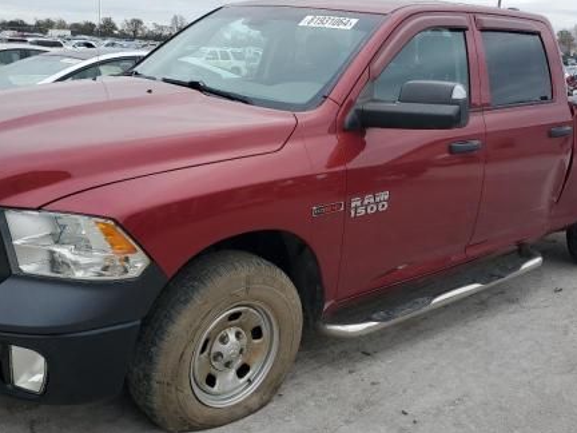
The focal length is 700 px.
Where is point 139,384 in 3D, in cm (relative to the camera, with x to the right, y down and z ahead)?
(-60, 68, 283)

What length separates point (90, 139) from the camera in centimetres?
270

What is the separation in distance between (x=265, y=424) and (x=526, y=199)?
2327mm

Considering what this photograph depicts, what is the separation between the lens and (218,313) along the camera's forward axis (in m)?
2.91

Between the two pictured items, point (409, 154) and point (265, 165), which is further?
point (409, 154)

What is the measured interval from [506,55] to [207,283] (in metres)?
2.62

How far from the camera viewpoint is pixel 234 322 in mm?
3050

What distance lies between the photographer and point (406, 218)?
3.61 metres

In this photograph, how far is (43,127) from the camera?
9.26 ft

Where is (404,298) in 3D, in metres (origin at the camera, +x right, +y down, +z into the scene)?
(0.75, 0.53, 4.56)

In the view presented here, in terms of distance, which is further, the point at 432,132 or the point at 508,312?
the point at 508,312

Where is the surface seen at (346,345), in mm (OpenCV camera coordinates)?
(336, 747, 4075)

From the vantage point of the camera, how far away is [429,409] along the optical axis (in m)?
3.43

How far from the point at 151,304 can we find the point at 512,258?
3224 mm

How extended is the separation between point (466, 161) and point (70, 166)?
221 centimetres

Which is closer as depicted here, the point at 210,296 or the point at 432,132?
the point at 210,296

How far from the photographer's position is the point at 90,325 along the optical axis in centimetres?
251

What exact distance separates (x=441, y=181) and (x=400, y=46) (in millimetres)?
733

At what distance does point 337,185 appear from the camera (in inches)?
125

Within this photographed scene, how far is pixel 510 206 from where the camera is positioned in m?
4.37

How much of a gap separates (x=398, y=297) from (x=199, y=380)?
6.49 feet

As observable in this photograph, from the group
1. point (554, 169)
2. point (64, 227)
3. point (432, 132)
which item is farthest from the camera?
point (554, 169)

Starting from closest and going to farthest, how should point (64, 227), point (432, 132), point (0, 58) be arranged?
point (64, 227) < point (432, 132) < point (0, 58)
